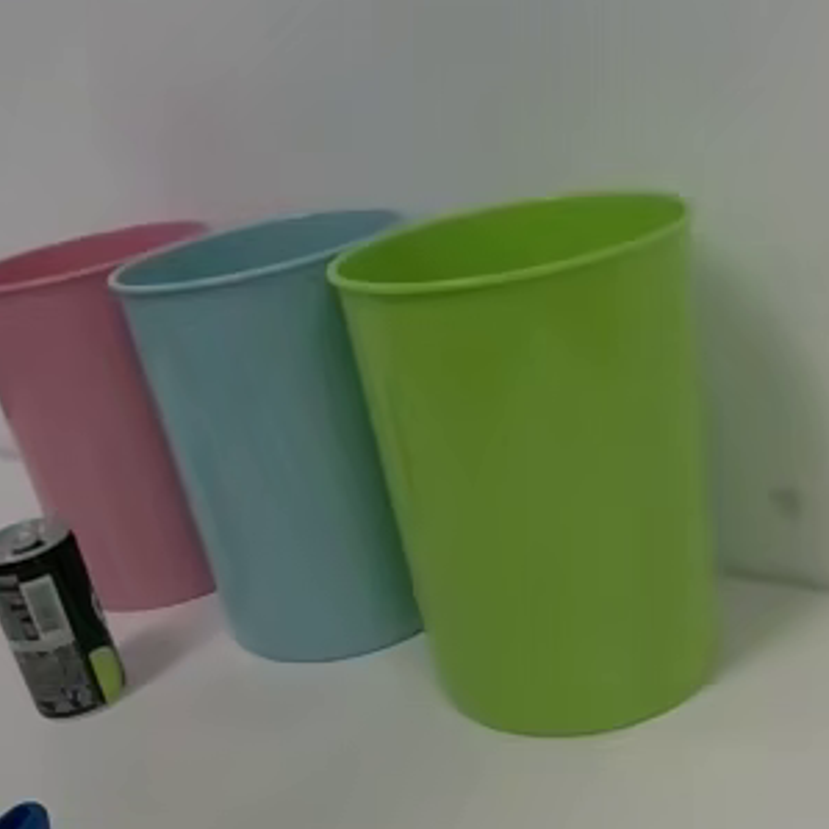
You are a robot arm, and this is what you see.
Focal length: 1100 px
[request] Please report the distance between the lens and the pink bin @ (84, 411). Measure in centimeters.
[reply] 66.6 cm
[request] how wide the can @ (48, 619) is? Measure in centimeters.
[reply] 5.0 cm
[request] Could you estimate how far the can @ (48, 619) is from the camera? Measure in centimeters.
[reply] 58.3 cm
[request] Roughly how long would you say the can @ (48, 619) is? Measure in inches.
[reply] 4.5 in
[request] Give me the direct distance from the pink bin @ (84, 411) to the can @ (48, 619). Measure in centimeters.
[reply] 14.5 cm
